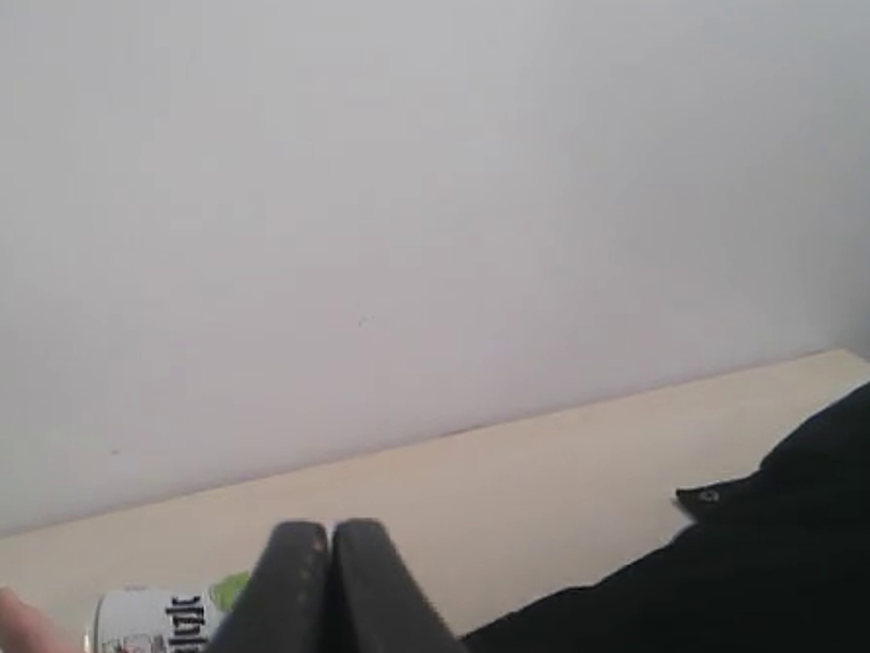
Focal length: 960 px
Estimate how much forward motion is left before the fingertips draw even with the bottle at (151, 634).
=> The bottle at (151, 634) is 25.8 cm ahead.
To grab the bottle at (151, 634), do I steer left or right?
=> Hmm, left.
